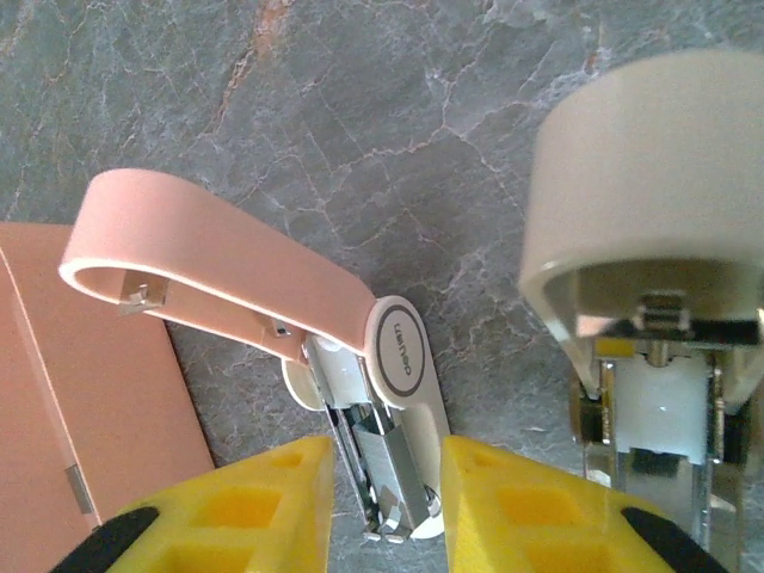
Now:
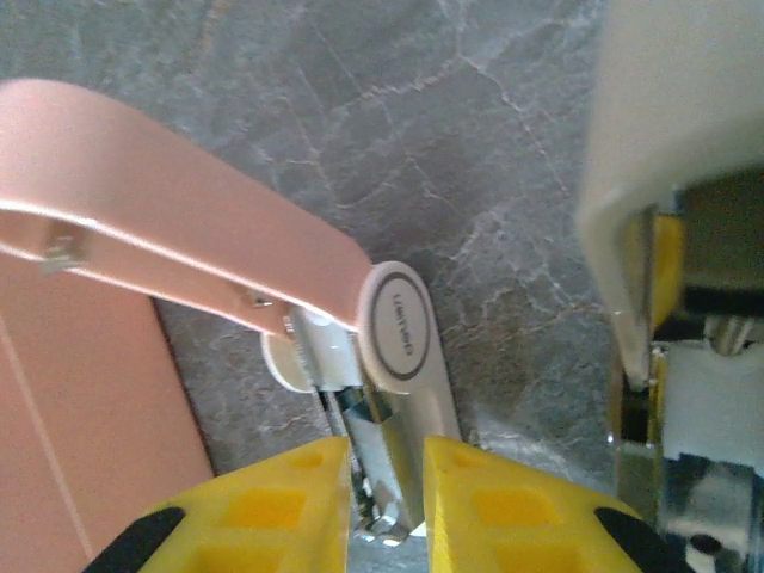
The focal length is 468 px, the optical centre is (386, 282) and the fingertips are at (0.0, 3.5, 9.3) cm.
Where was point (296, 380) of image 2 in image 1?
[310, 399]
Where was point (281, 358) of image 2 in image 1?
[297, 381]
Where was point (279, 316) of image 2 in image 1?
[298, 344]
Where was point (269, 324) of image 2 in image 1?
[289, 351]
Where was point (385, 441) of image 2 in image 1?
[389, 450]
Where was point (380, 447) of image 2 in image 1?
[384, 456]
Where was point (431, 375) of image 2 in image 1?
[427, 392]
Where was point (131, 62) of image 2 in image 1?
[156, 121]
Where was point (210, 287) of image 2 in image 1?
[243, 320]
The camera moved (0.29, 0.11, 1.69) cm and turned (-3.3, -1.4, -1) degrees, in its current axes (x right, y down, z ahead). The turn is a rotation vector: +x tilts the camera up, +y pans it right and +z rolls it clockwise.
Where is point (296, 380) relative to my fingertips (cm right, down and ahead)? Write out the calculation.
Match in image 1: (310, 399)
Lens distortion: small
Without the rotation = (310, 399) rotated by (3.3, 1.4, 1) degrees = (321, 369)
Parallax in x = 321 − 296 = 25 px
Pixels from centre = 321 − 386 = -65 px
Depth = (focal length × move right − pixels from centre × move ahead) ÷ parallax = (468 × 0.29 − (-65) × 1.69) ÷ 25 = (135.72 − (-109.85)) ÷ 25 = 245.57 ÷ 25 = 9.8 cm
Right of the camera = (x − centre x) × depth ÷ focal length = (296 − 386) × 9.8 ÷ 468 = -1.9 cm
Down from the camera = (y − centre y) × depth ÷ focal length = (380 − 282) × 9.8 ÷ 468 = 2.1 cm
From the fingertips = (right, down, depth) − fingertips = (-1.9, 2.1, 9.8) − (0.0, 3.5, 9.3) = (-1.9, -1.4, 0.5) cm
Between the fingers? maybe
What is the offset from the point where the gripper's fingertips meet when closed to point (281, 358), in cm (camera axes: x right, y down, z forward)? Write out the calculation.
Match in image 1: (297, 381)
Lens distortion: small
Without the rotation = (297, 381) rotated by (3.3, 1.4, 1) degrees = (308, 351)
Parallax in x = 308 − 281 = 27 px
Pixels from centre = 308 − 386 = -78 px
Depth = (focal length × move right − pixels from centre × move ahead) ÷ parallax = (468 × 0.29 − (-78) × 1.69) ÷ 27 = (135.72 − (-131.82)) ÷ 27 = 267.54 ÷ 27 = 9.9 cm
Right of the camera = (x − centre x) × depth ÷ focal length = (281 − 386) × 9.9 ÷ 468 = -2.2 cm
Down from the camera = (y − centre y) × depth ÷ focal length = (358 − 282) × 9.9 ÷ 468 = 1.6 cm
From the fingertips = (right, down, depth) − fingertips = (-2.2, 1.6, 9.9) − (0.0, 3.5, 9.3) = (-2.2, -1.9, 0.6) cm
Between the fingers? maybe
